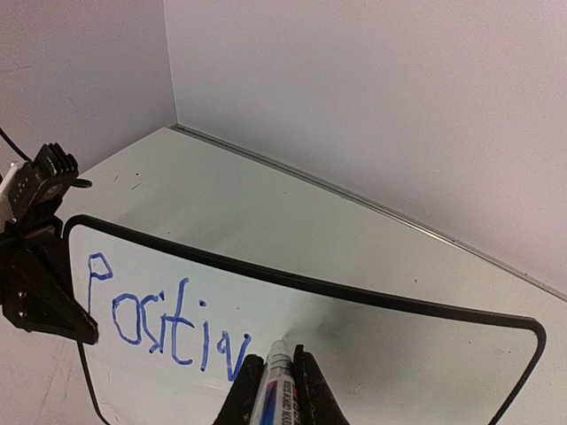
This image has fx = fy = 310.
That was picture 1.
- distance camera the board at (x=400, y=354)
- About 134 mm.
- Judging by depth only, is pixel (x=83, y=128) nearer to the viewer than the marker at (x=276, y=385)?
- no
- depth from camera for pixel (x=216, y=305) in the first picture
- About 151 mm.
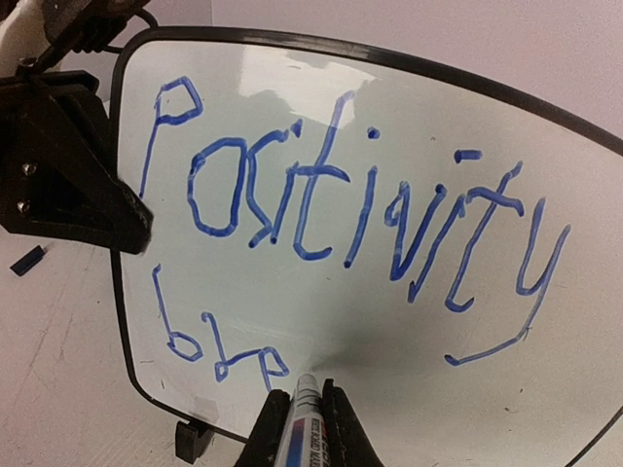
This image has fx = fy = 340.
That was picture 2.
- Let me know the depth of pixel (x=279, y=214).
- About 128 mm.
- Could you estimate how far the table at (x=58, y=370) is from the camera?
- 209 mm or so.
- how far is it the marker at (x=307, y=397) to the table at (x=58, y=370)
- roughly 243 mm
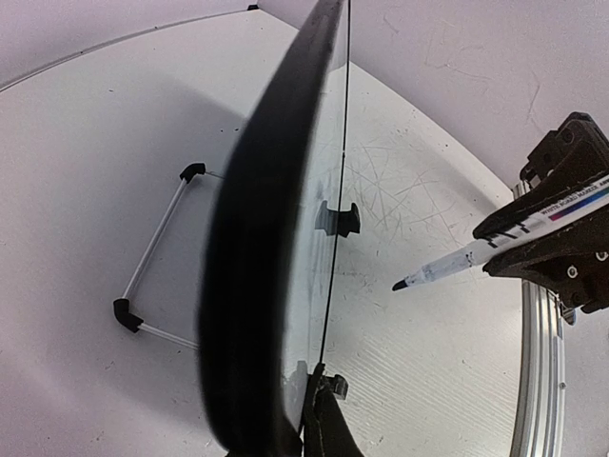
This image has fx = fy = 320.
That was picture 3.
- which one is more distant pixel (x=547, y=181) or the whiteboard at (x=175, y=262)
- The whiteboard at (x=175, y=262), by depth.
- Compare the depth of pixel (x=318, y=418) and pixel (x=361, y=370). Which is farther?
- Pixel (x=361, y=370).
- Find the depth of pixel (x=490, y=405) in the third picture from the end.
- Roughly 129 mm from the viewpoint.
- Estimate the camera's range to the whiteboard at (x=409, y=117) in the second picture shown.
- Looks like 105 mm.
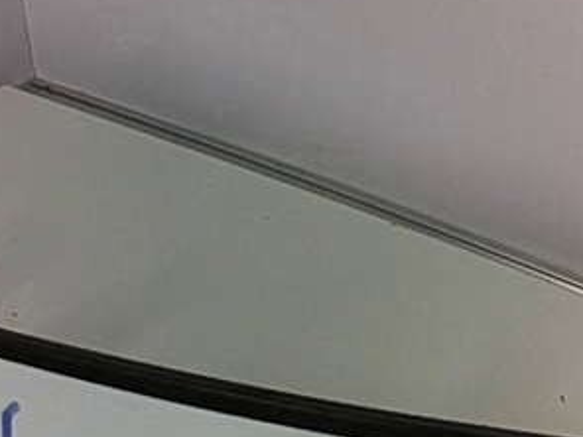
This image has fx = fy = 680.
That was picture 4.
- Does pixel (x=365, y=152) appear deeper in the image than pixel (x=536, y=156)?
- yes
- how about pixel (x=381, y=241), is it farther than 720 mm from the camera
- no
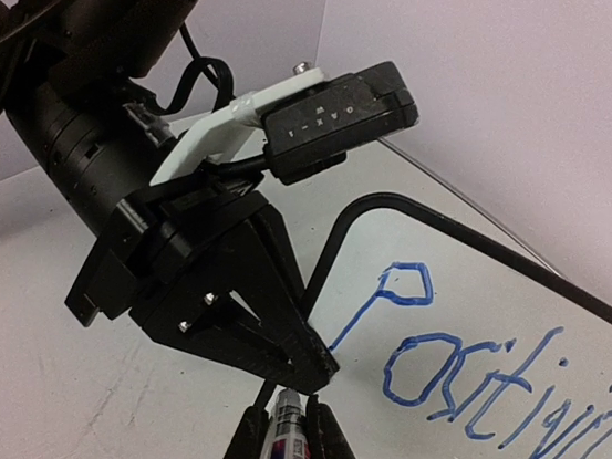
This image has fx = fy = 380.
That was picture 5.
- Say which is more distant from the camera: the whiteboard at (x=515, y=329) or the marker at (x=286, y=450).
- The whiteboard sits farther back.
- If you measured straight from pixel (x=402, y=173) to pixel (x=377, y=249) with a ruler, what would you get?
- My estimate is 427 mm.
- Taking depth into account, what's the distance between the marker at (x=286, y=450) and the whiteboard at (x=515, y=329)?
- Roughly 108 mm.
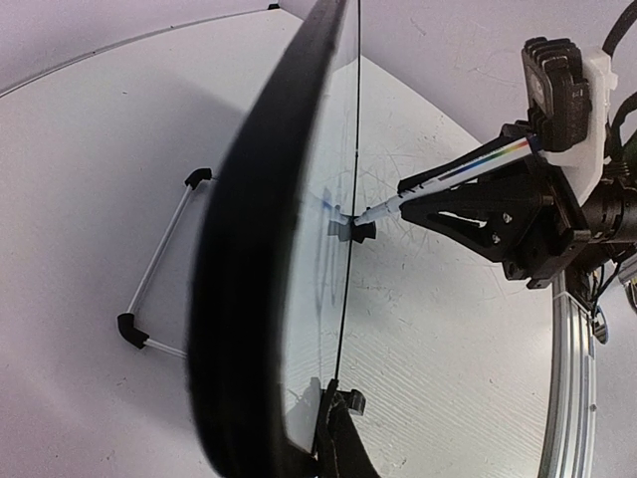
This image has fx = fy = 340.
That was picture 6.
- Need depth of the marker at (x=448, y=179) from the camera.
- 191 mm from the camera.
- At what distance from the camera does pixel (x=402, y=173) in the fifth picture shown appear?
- 551 mm, roughly.
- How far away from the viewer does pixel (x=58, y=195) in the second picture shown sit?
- It's 135 mm away.
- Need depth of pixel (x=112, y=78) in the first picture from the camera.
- Pixel (x=112, y=78) in the first picture sits about 552 mm away.
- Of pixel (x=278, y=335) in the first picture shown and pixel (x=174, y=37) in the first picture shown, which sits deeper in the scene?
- Pixel (x=174, y=37) in the first picture shown is the farther one.
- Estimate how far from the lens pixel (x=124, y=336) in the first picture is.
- Depth: 174 mm.
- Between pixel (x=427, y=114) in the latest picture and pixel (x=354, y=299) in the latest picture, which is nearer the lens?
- Pixel (x=354, y=299) in the latest picture.
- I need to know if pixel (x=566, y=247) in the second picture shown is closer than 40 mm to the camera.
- no
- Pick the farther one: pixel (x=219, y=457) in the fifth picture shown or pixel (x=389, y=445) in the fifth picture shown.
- Pixel (x=219, y=457) in the fifth picture shown, it's more distant.
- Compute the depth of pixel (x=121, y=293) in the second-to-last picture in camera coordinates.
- Looks like 127 mm.
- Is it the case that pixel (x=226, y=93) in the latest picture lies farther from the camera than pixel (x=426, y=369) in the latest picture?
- yes
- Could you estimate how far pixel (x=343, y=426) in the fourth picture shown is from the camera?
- About 131 mm from the camera.
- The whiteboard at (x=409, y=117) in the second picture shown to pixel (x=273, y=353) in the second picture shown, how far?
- About 119 mm apart.
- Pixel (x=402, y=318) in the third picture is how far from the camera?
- I'd estimate 292 mm.
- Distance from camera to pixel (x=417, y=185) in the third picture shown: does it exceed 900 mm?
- no
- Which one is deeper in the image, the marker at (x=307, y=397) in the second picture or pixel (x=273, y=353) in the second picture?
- Pixel (x=273, y=353) in the second picture is further.
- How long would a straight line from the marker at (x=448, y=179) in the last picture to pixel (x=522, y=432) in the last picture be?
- Roughly 285 mm in a straight line.
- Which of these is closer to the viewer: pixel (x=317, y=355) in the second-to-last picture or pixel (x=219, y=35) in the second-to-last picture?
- Pixel (x=317, y=355) in the second-to-last picture is the nearer one.
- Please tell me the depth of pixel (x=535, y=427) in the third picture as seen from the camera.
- About 257 mm from the camera.
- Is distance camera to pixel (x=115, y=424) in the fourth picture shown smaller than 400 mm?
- yes
